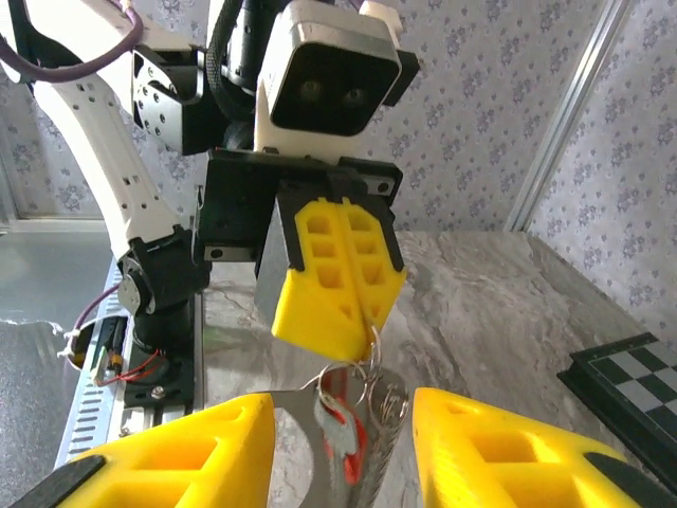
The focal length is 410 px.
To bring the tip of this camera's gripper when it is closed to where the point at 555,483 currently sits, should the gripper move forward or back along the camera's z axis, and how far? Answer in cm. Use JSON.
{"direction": "back", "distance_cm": 3.5}

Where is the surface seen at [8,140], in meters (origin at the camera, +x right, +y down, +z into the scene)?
(-0.502, -0.173, 0.621)

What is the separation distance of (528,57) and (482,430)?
0.879 m

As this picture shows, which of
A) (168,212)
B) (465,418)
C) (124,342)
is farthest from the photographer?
(124,342)

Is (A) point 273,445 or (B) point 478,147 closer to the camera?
(A) point 273,445

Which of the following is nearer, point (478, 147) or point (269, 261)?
point (269, 261)

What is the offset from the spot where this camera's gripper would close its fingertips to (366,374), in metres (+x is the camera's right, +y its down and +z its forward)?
(0.009, 0.008, 0.056)

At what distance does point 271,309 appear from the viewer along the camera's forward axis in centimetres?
16.4

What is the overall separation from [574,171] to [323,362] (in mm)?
690

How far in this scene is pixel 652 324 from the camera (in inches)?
28.07

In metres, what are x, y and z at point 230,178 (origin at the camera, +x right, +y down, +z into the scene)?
(-0.046, -0.032, 0.174)

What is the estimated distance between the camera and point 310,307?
0.485 feet

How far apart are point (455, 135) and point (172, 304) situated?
0.635 metres

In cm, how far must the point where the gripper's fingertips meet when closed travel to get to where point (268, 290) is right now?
8.5

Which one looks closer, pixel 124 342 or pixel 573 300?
pixel 124 342

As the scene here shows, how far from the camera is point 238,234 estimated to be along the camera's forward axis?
19.7 centimetres

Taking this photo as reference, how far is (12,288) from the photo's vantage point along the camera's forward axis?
0.541 m

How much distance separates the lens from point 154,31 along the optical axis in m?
0.323

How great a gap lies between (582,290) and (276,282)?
787 millimetres

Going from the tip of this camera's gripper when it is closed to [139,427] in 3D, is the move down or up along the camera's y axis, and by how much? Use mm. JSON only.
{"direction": "down", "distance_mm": 139}

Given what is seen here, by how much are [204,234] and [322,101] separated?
8.1cm

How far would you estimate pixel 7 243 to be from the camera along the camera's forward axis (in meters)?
0.614

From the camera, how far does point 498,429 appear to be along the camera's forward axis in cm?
7.2

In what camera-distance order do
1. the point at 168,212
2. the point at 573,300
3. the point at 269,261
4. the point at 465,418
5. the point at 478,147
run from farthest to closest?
1. the point at 478,147
2. the point at 573,300
3. the point at 168,212
4. the point at 269,261
5. the point at 465,418

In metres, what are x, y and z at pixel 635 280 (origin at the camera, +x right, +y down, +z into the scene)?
(0.535, 0.048, 0.742)

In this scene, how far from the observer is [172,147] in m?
0.279

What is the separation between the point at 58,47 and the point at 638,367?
2.539ft
